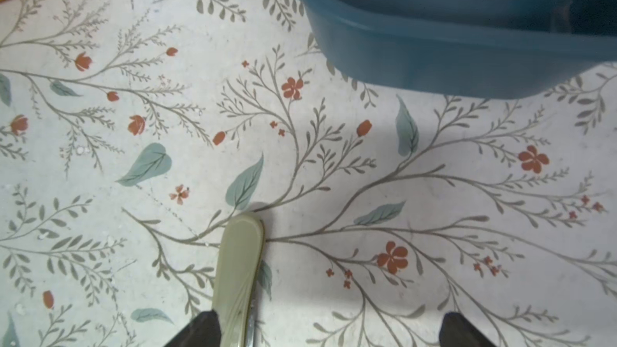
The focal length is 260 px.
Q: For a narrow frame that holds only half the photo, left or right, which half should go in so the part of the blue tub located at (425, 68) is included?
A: right
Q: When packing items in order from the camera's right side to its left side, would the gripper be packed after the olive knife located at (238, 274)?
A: no
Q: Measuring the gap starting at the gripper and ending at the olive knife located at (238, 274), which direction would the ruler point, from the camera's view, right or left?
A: left
